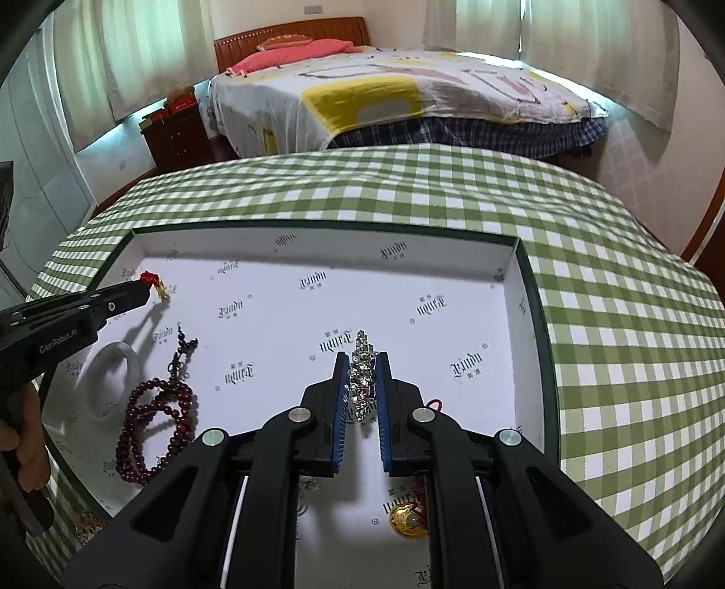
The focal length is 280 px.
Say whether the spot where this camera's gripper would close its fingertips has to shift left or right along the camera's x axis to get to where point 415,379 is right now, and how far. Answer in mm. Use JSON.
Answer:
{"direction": "right", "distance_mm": 26}

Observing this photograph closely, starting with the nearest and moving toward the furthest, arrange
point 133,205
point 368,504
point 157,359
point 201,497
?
point 201,497
point 368,504
point 157,359
point 133,205

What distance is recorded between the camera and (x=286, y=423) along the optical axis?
72mm

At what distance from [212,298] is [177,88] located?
234.6cm

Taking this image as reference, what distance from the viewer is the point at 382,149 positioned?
1.116ft

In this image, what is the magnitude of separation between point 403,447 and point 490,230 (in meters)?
0.179

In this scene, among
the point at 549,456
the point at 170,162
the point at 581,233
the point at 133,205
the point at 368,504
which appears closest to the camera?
the point at 549,456

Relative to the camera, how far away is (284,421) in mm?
73

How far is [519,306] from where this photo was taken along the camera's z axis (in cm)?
14.0

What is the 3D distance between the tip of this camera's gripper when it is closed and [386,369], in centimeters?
2.5

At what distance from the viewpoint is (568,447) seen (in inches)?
3.98

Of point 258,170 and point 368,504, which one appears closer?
point 368,504

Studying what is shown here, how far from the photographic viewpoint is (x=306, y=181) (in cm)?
25.7

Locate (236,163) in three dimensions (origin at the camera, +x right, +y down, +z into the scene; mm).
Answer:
(-208, -213, 392)

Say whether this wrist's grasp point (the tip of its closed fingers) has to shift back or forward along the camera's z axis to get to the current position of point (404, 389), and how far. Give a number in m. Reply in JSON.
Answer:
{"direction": "back", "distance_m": 0.037}

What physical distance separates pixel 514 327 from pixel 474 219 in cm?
10.0

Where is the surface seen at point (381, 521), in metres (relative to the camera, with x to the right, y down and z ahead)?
(0.008, 0.102, 0.093)

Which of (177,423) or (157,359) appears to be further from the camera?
(157,359)

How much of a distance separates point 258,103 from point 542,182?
61.7cm

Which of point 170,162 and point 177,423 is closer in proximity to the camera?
point 177,423

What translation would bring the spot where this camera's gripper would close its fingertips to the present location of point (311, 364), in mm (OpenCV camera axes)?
(-29, 2, 16)

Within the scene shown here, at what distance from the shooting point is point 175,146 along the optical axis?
1463 mm

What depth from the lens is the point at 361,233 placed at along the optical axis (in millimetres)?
168

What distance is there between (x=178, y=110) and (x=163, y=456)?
215.5 centimetres

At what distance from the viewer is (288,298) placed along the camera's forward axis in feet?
0.572

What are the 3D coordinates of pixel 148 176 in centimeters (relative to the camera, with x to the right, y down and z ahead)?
(-182.8, -99.4, 171.1)

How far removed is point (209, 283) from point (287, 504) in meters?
0.182
